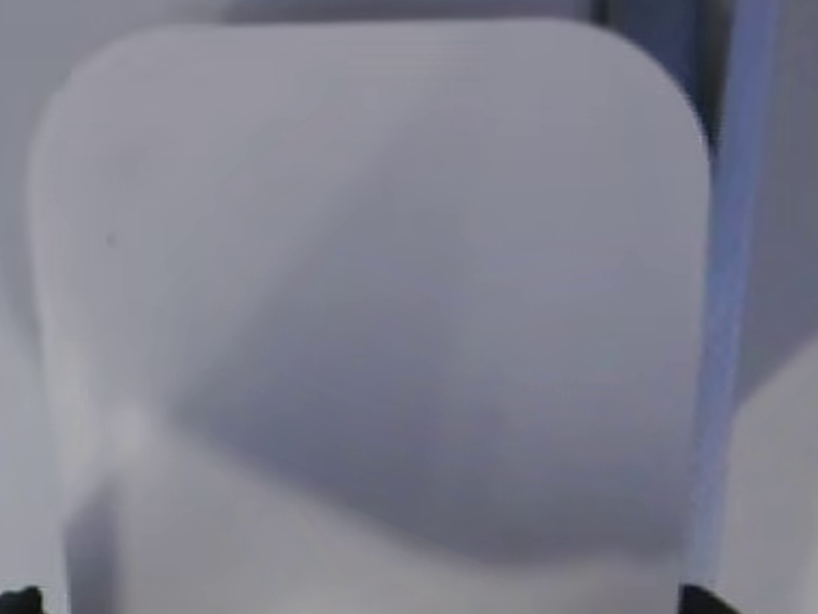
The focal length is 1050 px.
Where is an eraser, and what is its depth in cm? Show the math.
Position in the image: (369, 386)
Edge pixels: (67, 501), (687, 501)
Size in the image = 687 - 67 = 620 px
Physical size ~ 6.2 cm
Depth = focal length * physical size / size in the image = 1050 * 6.2 / 620 = 10.5 cm
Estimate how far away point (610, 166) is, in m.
0.098
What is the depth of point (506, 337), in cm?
10.1
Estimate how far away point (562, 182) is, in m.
0.099
